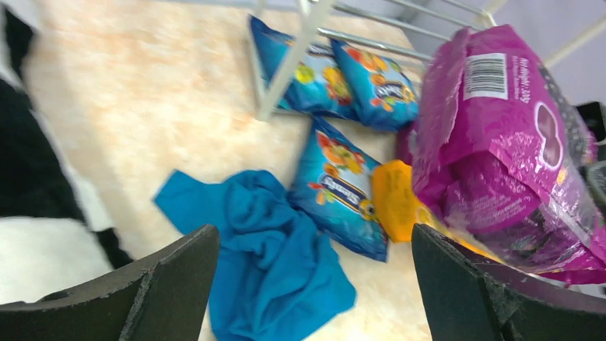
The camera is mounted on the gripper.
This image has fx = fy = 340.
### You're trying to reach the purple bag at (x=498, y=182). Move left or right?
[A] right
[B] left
A

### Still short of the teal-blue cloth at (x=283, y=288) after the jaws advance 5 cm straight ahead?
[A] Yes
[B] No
A

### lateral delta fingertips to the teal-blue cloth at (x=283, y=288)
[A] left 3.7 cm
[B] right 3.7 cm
A

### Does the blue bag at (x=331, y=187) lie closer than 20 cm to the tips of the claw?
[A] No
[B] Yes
A

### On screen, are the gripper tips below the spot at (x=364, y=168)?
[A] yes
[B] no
A

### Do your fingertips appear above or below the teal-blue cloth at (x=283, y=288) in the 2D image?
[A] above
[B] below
A

